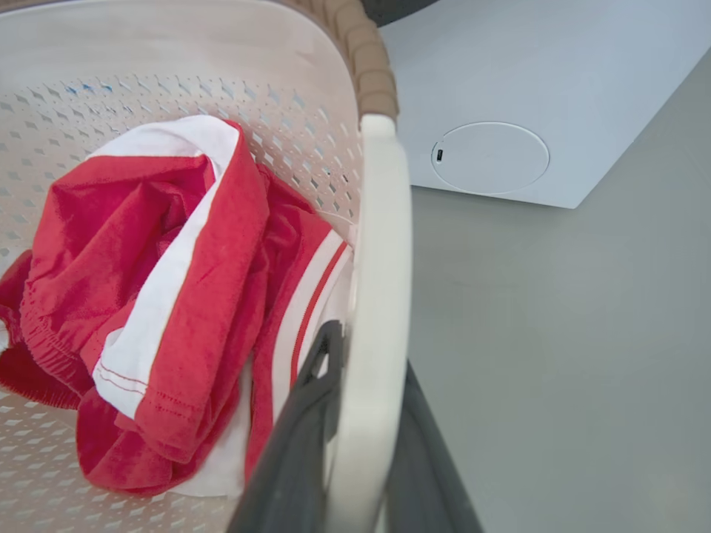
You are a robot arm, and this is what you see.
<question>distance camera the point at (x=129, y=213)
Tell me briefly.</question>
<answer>Approximately 17.3 cm.</answer>
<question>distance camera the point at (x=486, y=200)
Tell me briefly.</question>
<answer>Approximately 21.6 cm.</answer>
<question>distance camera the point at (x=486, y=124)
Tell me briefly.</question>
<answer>Approximately 21.8 cm.</answer>
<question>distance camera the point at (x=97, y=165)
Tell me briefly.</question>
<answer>Approximately 16.4 cm.</answer>
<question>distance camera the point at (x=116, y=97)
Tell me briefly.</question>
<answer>Approximately 16.9 cm.</answer>
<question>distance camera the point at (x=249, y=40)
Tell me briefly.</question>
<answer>Approximately 12.3 cm.</answer>
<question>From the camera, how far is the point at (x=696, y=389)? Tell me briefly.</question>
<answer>Approximately 17.4 cm.</answer>
